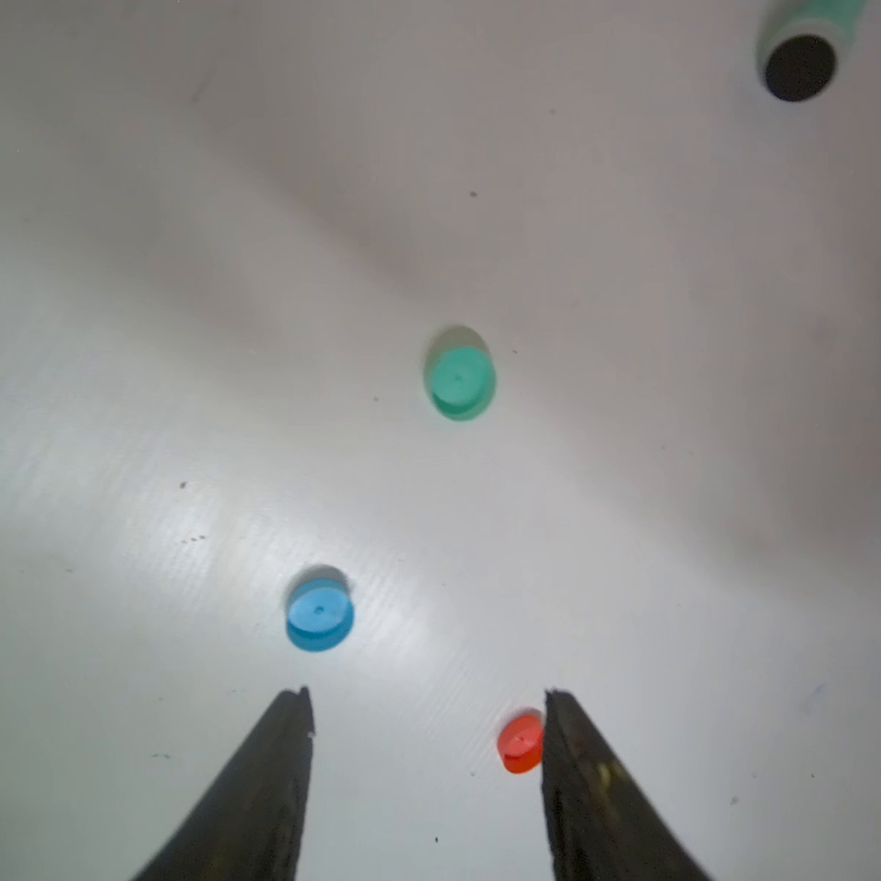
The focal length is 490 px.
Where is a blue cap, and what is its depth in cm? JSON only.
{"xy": [318, 607], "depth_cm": 19.2}
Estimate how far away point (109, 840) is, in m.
0.194
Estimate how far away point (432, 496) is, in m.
0.198
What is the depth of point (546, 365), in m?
0.198
